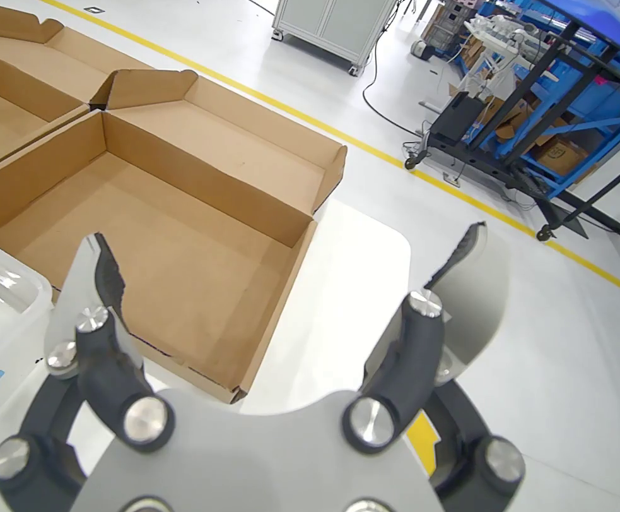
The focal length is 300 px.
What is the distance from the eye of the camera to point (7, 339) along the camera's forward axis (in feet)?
0.62

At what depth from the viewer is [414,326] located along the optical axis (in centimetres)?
8.6

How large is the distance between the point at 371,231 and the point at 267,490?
1.541 feet

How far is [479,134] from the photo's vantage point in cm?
183.4

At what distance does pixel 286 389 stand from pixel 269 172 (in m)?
0.28

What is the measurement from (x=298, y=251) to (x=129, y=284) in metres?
0.19

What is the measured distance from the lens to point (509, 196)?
212.8cm

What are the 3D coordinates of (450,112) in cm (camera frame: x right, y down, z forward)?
(80.9, -82.2, 171.3)

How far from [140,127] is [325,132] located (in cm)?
154.4

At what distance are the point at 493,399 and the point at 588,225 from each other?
6.532ft

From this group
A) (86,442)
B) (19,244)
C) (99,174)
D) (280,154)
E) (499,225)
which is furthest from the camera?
(499,225)

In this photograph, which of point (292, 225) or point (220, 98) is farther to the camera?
point (220, 98)

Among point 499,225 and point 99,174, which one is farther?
point 499,225

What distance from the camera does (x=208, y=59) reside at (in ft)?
5.84

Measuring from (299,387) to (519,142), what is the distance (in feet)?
7.11

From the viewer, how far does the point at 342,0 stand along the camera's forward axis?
77.82 inches

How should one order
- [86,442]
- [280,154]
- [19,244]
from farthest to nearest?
1. [280,154]
2. [19,244]
3. [86,442]

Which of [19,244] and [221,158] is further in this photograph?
[221,158]

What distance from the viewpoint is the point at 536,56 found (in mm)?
1602

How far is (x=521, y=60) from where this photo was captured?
5.354 ft

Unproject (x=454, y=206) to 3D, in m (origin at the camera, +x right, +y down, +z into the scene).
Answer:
(0.818, -0.288, 1.791)

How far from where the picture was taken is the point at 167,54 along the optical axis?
5.364 feet

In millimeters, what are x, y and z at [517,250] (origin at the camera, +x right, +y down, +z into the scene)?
(1133, -29, 1761)
